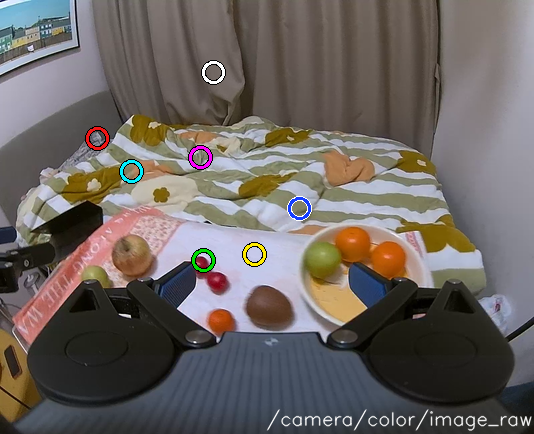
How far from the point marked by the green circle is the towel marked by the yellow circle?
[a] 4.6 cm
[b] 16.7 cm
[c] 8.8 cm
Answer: [c] 8.8 cm
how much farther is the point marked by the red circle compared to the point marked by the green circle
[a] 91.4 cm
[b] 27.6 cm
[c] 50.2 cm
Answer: [a] 91.4 cm
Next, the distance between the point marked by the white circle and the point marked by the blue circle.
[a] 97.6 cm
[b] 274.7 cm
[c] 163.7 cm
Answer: [a] 97.6 cm
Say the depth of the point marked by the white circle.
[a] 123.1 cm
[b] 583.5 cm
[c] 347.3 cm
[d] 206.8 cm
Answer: [a] 123.1 cm
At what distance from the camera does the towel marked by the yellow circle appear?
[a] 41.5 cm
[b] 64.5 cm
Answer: [a] 41.5 cm
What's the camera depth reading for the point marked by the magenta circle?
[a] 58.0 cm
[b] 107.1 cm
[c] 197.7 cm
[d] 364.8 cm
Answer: [b] 107.1 cm
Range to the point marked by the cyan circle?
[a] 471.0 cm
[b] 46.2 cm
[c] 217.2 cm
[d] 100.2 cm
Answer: [d] 100.2 cm
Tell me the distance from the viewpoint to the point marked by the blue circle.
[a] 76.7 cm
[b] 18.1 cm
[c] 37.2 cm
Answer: [a] 76.7 cm
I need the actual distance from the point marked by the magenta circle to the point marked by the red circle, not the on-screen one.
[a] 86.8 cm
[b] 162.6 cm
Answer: [a] 86.8 cm
